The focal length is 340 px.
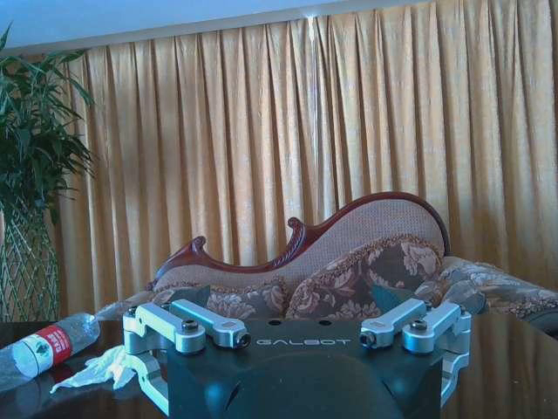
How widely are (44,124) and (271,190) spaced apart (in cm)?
145.6

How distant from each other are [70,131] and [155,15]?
3.742 ft

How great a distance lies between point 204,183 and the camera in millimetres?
2508

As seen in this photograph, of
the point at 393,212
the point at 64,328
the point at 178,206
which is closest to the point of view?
the point at 64,328

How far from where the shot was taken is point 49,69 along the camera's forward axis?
6.594ft

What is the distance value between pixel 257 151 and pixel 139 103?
983mm

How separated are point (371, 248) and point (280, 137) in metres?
1.163

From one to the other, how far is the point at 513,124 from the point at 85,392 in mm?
2726

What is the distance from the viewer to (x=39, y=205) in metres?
1.947

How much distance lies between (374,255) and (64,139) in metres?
1.875

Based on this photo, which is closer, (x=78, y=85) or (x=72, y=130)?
(x=78, y=85)

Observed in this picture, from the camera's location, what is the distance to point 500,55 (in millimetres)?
2270

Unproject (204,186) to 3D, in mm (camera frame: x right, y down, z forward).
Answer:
(-523, -184, 2508)

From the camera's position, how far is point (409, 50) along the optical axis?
2.345 meters

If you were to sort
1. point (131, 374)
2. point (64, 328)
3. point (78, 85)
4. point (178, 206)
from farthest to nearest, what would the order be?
point (178, 206) → point (78, 85) → point (64, 328) → point (131, 374)

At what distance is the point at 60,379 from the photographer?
0.516 meters

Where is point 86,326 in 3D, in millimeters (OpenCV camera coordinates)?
(-350, 212, 626)

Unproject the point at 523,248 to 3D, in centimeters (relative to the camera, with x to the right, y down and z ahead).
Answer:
(166.1, 24.8, 227.3)

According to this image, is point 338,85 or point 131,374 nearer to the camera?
point 131,374

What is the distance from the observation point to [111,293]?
8.574ft

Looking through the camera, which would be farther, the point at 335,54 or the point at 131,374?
the point at 335,54

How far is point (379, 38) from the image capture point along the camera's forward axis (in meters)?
2.371

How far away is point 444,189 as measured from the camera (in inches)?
91.14
